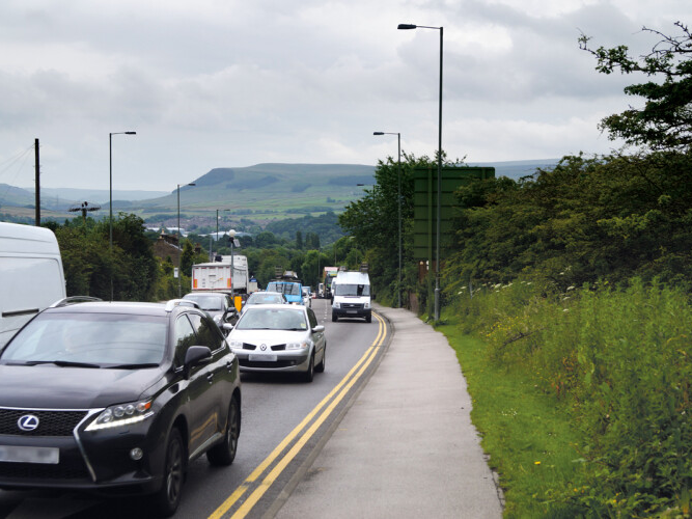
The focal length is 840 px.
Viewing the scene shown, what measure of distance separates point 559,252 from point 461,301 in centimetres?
1247

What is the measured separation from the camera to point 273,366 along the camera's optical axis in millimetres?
16376

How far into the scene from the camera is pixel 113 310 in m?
7.80

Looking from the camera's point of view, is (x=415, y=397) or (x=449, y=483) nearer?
(x=449, y=483)

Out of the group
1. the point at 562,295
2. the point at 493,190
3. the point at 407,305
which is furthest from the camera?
the point at 407,305

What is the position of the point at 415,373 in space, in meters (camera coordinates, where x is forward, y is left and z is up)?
(18.17, -1.51, -2.46)

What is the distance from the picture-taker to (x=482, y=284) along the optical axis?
1203 inches

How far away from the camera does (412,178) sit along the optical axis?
216ft

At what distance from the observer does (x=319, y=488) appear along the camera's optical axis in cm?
780

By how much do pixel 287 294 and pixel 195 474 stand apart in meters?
38.1

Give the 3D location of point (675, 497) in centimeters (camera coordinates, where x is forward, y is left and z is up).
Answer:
(518, -204, -147)

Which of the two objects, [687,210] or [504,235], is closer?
[687,210]

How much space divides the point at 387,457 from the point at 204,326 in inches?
97.7

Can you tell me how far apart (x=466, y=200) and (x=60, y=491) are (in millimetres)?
34106

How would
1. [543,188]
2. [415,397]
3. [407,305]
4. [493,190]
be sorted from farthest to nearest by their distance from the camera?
[407,305] → [493,190] → [543,188] → [415,397]

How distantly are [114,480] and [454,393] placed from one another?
9.04 metres

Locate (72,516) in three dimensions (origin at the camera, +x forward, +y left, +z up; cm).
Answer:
(672, 220, -206)

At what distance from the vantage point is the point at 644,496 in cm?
540

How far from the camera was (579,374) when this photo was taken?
11.0 meters

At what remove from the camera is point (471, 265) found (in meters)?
31.5

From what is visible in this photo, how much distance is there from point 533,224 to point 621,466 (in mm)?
21919

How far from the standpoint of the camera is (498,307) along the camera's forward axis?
76.8ft

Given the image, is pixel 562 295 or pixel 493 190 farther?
pixel 493 190
